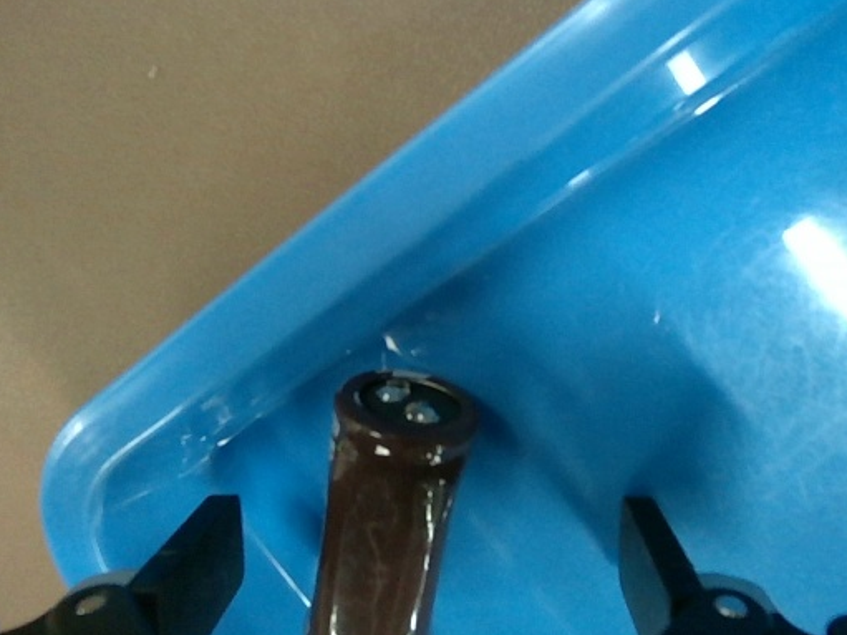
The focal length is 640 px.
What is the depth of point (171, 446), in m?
0.136
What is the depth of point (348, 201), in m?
0.106
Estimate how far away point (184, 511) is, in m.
0.152
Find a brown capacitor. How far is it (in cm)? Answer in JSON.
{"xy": [390, 528], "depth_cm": 12.4}
